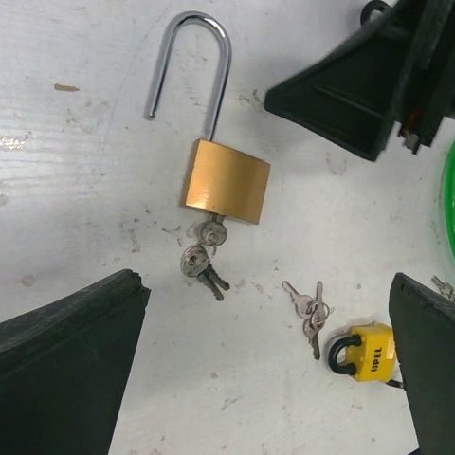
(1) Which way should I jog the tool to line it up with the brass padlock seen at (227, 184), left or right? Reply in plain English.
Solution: Looks like left.
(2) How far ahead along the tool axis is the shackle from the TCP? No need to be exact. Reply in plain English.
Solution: Around 201 millimeters to go.
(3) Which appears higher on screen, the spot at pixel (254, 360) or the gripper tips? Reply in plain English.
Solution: The gripper tips are higher in the image.
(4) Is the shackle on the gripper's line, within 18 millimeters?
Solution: no
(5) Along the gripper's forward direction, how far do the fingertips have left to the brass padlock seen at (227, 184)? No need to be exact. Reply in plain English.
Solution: Still 118 millimeters.
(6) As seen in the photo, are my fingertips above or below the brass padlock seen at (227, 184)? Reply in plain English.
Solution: The fingertips appear below the brass padlock seen at (227, 184) in the photo.
